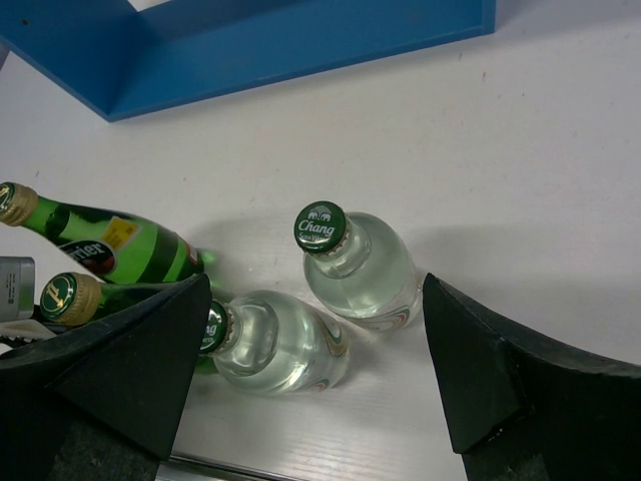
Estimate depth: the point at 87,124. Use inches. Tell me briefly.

About 22.4 inches.

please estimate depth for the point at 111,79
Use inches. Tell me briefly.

Looks like 21.5 inches.

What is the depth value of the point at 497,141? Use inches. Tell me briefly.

The camera is 13.8 inches from the point at 497,141.

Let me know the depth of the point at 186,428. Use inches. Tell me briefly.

Roughly 14.1 inches from the viewpoint.

